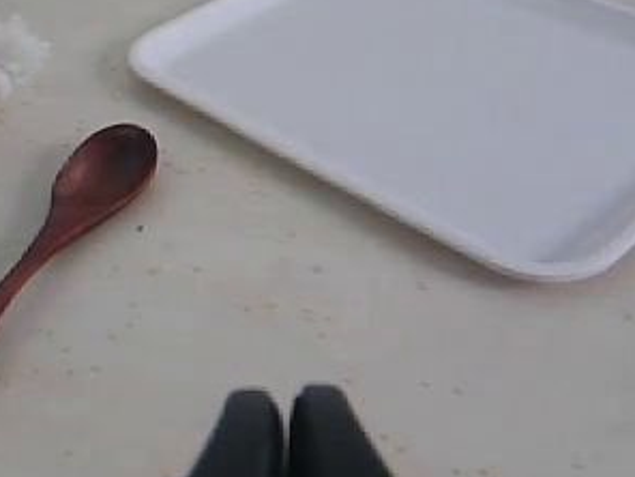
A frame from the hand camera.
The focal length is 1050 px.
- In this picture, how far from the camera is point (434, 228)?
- 401 mm.
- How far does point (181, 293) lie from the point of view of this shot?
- 391 mm.
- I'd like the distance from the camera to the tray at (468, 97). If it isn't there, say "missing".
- 479 mm.
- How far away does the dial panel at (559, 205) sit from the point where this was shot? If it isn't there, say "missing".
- missing
